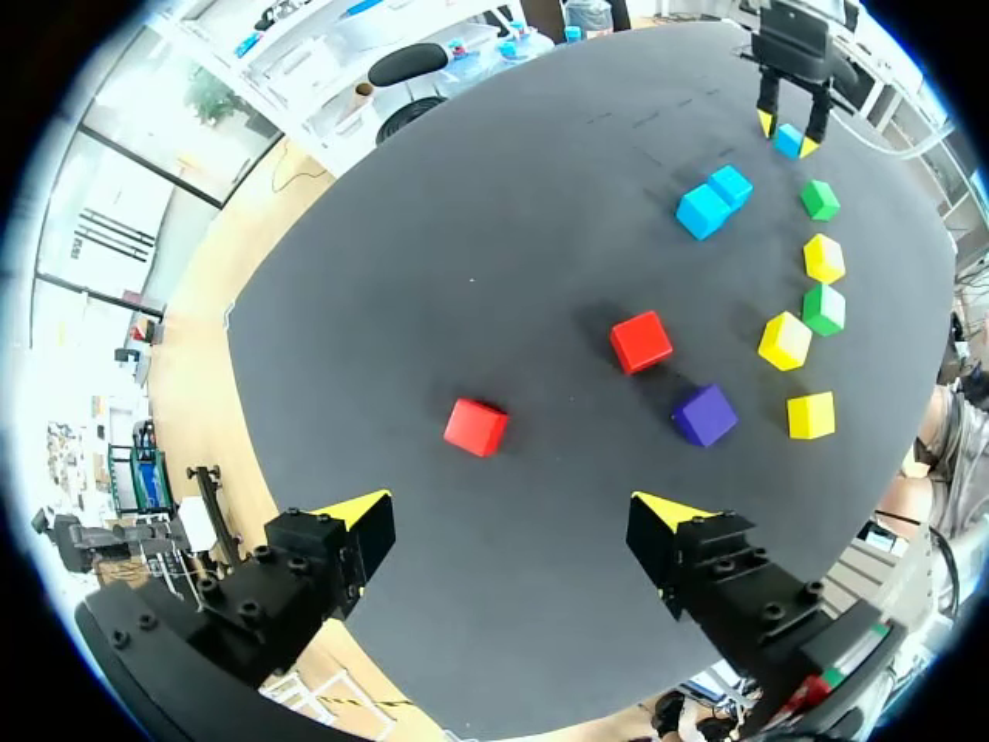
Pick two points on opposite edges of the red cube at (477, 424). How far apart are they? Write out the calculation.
Real span ≈ 3.3 cm
Edge pixels: (467, 452), (484, 406)
Span in the image = √((484 − 467)² + (452 − 406)²) = 49 px
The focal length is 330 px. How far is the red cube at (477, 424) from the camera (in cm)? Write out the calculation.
Depth = focal length × real span ÷ span in the image = 330 × 3.3 ÷ 49 = 22.2 cm
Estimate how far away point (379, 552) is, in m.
0.092
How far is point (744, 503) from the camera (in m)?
0.184
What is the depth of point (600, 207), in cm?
23.9
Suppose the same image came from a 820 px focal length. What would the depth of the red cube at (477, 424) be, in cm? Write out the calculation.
Depth = focal length × real span ÷ span in the image = 820 × 3.3 ÷ 49 = 55.2 cm
